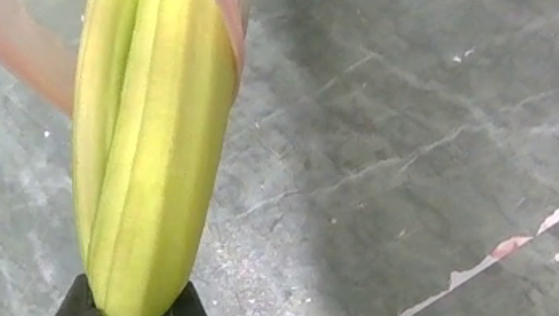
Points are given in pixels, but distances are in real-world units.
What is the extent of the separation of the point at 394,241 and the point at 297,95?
0.174ft

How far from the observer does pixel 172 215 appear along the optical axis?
11.9cm

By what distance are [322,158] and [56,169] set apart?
100mm

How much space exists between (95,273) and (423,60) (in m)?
0.123

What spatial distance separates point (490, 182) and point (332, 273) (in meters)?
0.050

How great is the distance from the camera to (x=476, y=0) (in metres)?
0.203

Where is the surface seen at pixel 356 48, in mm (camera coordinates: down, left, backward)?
(-32, -22, -213)

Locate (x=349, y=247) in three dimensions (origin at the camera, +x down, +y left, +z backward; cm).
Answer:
(2.6, -2.0, -20.5)

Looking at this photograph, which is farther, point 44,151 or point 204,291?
point 44,151

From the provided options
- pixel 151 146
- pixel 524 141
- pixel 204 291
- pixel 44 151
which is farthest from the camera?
pixel 44 151

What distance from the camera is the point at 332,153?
8.30 inches

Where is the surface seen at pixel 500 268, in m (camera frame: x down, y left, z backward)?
(0.029, -0.056, -0.190)

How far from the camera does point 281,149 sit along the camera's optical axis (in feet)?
0.710

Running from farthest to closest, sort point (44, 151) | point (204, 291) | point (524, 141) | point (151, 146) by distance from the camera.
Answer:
point (44, 151), point (204, 291), point (524, 141), point (151, 146)

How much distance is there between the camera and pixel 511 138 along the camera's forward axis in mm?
194

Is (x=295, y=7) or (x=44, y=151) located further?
(x=44, y=151)

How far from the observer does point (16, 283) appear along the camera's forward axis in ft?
0.809

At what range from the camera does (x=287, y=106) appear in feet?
0.716

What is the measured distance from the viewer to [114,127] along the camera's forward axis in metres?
0.126

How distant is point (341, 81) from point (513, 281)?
0.240ft

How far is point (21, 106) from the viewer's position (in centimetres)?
25.8
